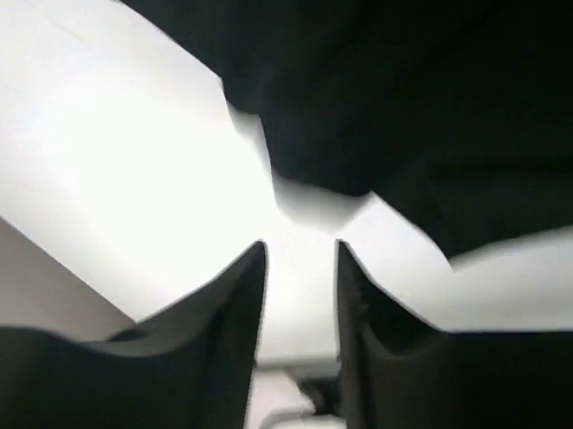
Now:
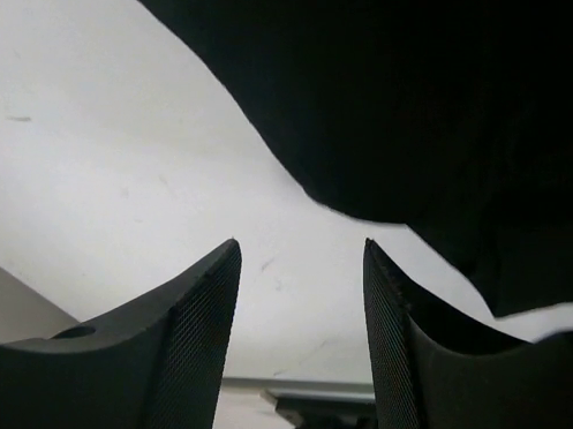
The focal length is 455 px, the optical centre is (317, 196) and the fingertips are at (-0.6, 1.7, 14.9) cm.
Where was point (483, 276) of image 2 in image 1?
[432, 228]
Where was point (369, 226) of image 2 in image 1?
[348, 201]
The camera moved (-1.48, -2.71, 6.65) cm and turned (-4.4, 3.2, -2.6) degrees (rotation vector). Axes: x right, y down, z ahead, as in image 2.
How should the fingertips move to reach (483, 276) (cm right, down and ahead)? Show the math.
In image 1: (432, 228)
Lens distortion: small
With the camera's turn undone = (432, 228) rotated by (4.4, -3.2, 2.6) degrees = (404, 197)
Parallax in x = 404 − 483 = -79 px
Pixels from centre = 404 − 317 = 87 px
Depth = (focal length × move right − pixels from centre × move ahead) ÷ parallax = (455 × (-1.48) − 87 × 6.65) ÷ (-79) = (-673.4 − 578.55) ÷ (-79) = -1251.95 ÷ (-79) = 15.8 cm
Right of the camera = (x − centre x) × depth ÷ focal length = (483 − 317) × 15.8 ÷ 455 = 5.8 cm
Down from the camera = (y − centre y) × depth ÷ focal length = (276 − 196) × 15.8 ÷ 455 = 2.8 cm
From the fingertips = (right, down, depth) − fingertips = (5.8, 2.8, 15.8) − (-0.6, 1.7, 14.9) = (6.4, 1.1, 0.9) cm
Would the fingertips close on that exact spot? no
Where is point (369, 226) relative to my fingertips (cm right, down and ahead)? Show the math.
In image 1: (348, 201)
Lens distortion: small
With the camera's turn undone = (348, 201) rotated by (4.4, -3.2, 2.6) degrees = (323, 167)
Parallax in y = 167 − 226 = -59 px
Pixels from centre = 167 − 196 = -29 px
Depth = (focal length × move down − pixels from centre × move ahead) ÷ parallax = (455 × (-2.71) − (-29) × 6.65) ÷ (-59) = (-1233.05 − (-192.85)) ÷ (-59) = -1040.2 ÷ (-59) = 17.6 cm
Right of the camera = (x − centre x) × depth ÷ focal length = (369 − 317) × 17.6 ÷ 455 = 2.0 cm
Down from the camera = (y − centre y) × depth ÷ focal length = (226 − 196) × 17.6 ÷ 455 = 1.2 cm
From the fingertips = (right, down, depth) − fingertips = (2.0, 1.2, 17.6) − (-0.6, 1.7, 14.9) = (2.6, -0.5, 2.7) cm
Would the fingertips close on that exact spot? no
